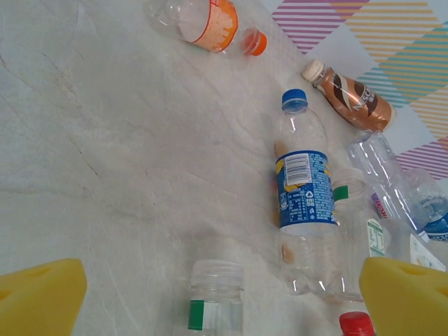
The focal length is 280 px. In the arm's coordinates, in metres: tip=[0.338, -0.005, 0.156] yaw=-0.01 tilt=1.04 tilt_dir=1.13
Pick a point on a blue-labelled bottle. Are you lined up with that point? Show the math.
Blue-labelled bottle: at (296, 131)
Going straight down, the gripper lands at: (109, 288)
Error right in the picture ≈ 0.177 m
Error up in the picture ≈ 0.174 m
Picture right, in the arm's axes = (cos(yaw), sin(yaw)) = (cos(-0.01), sin(-0.01)) = (1.000, -0.010)
Picture up, in the arm's axes = (-sin(yaw), cos(yaw)) = (0.010, 1.000)
Move = error right × picture right + error up × picture up = 0.177 × (1.000, -0.010) + 0.174 × (0.010, 1.000) = (0.179, 0.172) m
New position = tip + move = (0.338, -0.005) + (0.179, 0.172) = (0.517, 0.167) m
Distance to move = √(0.179² + 0.172²) = 0.248 m
Lined up (within 0.02 m)? 0.248 ≥ 0.02, so no
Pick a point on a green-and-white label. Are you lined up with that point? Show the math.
Green-and-white label: at (207, 315)
Going straight down, the gripper lands at: (109, 288)
Error right in the picture ≈ 0.057 m
Error up in the picture ≈ -0.017 m
Picture right, in the arm's axes = (cos(yaw), sin(yaw)) = (cos(-0.01), sin(-0.01)) = (1.000, -0.010)
Picture up, in the arm's axes = (-sin(yaw), cos(yaw)) = (0.010, 1.000)
Move = error right × picture right + error up × picture up = 0.057 × (1.000, -0.010) + (-0.017) × (0.010, 1.000) = (0.057, -0.018) m
New position = tip + move = (0.338, -0.005) + (0.057, -0.018) = (0.395, -0.023) m
Distance to move = √(0.057² + (-0.018)²) = 0.060 m
Lined up (within 0.02 m)? 0.060 ≥ 0.02, so no
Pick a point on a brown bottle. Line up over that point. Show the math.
Brown bottle: at (353, 101)
Going straight down, the gripper lands at: (109, 288)
Error right in the picture ≈ 0.309 m
Error up in the picture ≈ 0.270 m
Picture right, in the arm's axes = (cos(yaw), sin(yaw)) = (cos(-0.01), sin(-0.01)) = (1.000, -0.010)
Picture up, in the arm's axes = (-sin(yaw), cos(yaw)) = (0.010, 1.000)
Move = error right × picture right + error up × picture up = 0.309 × (1.000, -0.010) + 0.270 × (0.010, 1.000) = (0.312, 0.267) m
New position = tip + move = (0.338, -0.005) + (0.312, 0.267) = (0.650, 0.262) m
Distance to move = √(0.312² + 0.267²) = 0.411 m
Lined up to begin with (within 0.02 m)? 0.411 ≥ 0.02, so no
